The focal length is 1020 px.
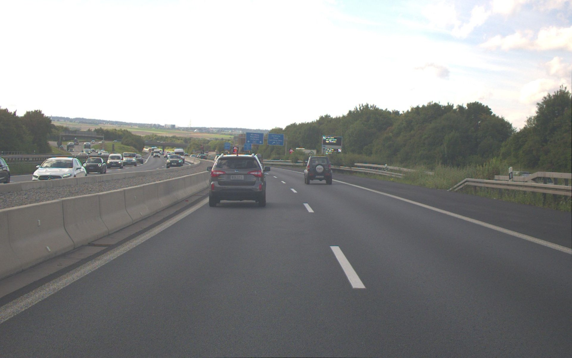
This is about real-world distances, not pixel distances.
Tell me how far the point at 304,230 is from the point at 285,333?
1313 centimetres

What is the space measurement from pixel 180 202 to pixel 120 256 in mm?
17751

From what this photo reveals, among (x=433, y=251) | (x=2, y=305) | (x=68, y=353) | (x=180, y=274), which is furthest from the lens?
(x=433, y=251)

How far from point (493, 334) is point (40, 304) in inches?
186

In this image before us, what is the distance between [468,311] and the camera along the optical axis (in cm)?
1032

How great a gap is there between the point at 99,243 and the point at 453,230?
7.97 metres

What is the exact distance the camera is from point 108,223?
2047cm

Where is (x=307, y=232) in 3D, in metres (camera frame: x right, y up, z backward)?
(0.49, -1.19, -21.43)

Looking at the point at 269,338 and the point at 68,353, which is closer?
the point at 68,353

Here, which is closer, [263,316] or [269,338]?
[269,338]

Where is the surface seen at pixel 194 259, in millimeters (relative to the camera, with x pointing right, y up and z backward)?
(-1376, -1284, -15754)

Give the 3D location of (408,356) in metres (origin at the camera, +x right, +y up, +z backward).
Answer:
(0.97, -1.40, -7.95)

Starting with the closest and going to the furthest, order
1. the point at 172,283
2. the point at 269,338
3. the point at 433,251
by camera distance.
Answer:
1. the point at 269,338
2. the point at 172,283
3. the point at 433,251

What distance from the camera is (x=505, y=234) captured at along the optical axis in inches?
832

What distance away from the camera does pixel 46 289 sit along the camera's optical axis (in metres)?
11.9

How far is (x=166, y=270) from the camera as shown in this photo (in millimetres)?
13910

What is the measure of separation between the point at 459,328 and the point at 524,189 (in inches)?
1175

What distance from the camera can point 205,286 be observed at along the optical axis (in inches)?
486

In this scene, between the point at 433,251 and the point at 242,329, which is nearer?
the point at 242,329

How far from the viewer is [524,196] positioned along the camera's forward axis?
3801cm

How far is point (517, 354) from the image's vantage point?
823cm

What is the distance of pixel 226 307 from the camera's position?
34.7 ft

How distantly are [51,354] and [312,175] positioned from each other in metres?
53.4
